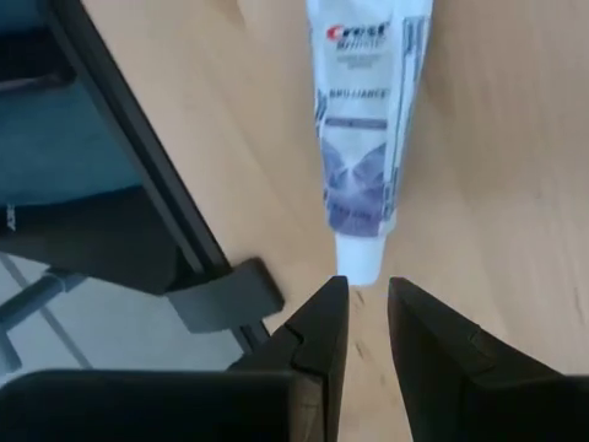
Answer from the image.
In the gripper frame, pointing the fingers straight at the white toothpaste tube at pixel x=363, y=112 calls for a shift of 0.3 cm to the left and 4.6 cm up.
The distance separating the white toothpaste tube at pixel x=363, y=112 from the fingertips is 5.1 cm.
